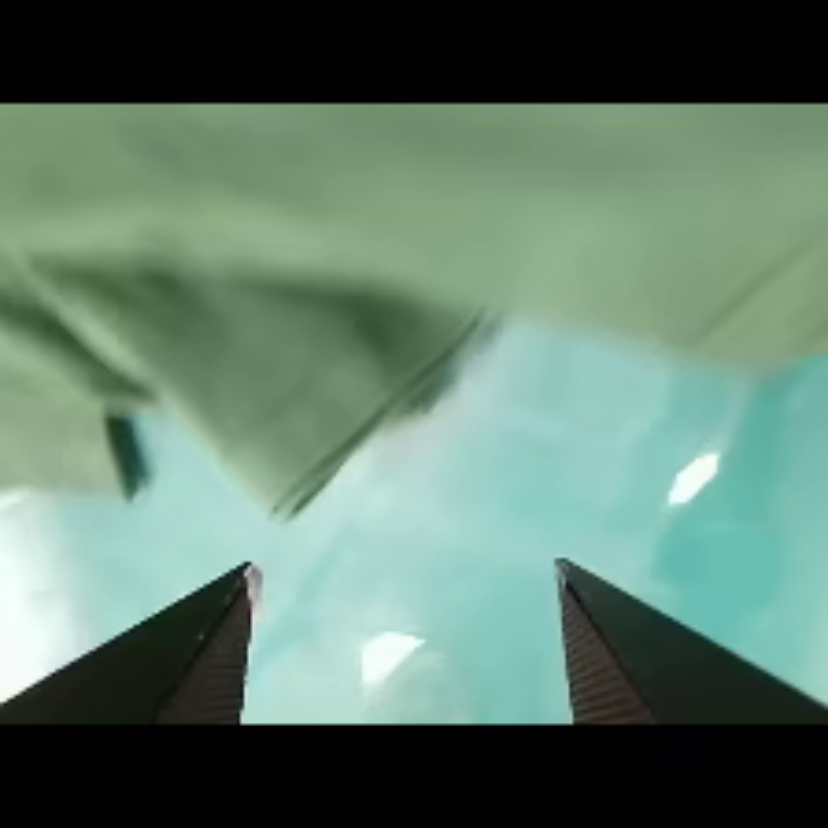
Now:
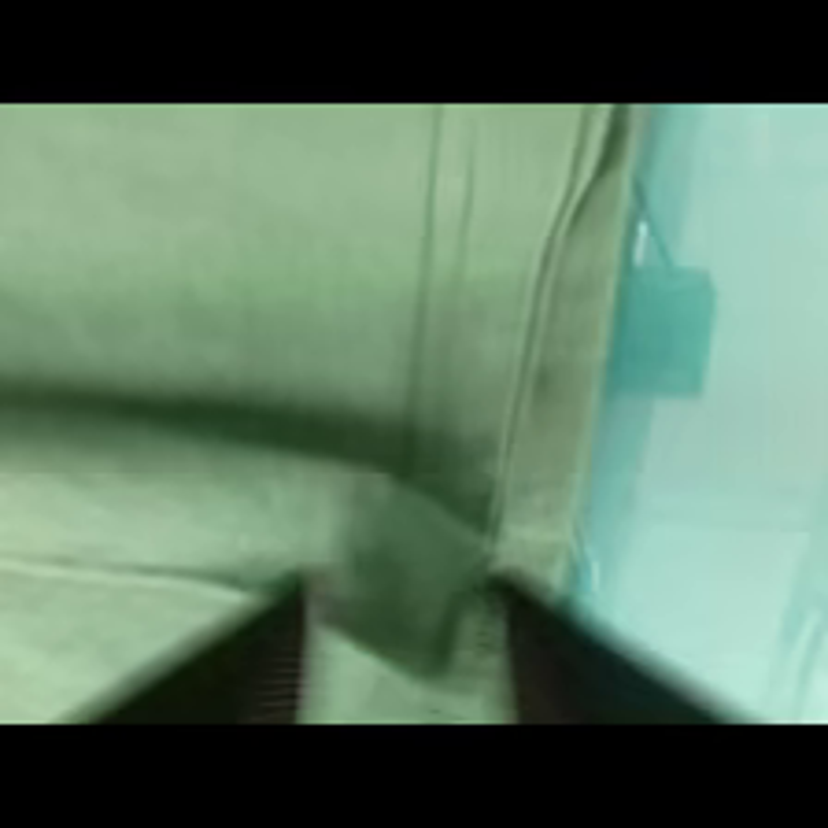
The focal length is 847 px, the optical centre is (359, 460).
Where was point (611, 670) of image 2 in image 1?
on the gripper
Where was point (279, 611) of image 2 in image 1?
on the gripper
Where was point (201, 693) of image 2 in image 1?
on the gripper
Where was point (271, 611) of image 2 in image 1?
on the gripper
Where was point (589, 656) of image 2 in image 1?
on the gripper
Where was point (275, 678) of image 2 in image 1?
on the gripper
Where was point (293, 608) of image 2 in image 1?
on the gripper
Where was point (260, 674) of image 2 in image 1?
on the gripper
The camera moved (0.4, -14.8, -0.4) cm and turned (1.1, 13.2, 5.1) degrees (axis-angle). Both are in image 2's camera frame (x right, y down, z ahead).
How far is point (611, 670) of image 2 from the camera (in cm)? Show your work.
Match in image 1: it moves with the camera, so can't triangulate
Estimated depth ≈ 11.7 cm
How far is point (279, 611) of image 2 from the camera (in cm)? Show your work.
Match in image 1: it moves with the camera, so can't triangulate
Estimated depth ≈ 13.9 cm
